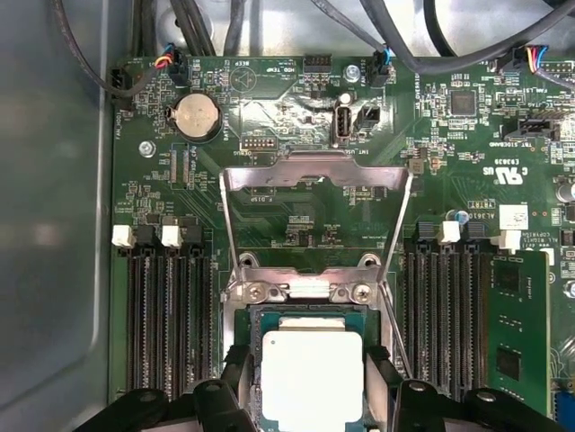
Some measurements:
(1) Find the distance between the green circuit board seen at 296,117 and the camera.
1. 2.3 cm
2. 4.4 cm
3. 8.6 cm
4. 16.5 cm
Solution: 4
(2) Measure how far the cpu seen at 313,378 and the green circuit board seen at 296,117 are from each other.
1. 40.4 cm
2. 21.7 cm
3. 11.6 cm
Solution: 3
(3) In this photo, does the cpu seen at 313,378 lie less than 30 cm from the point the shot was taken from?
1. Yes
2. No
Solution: 1
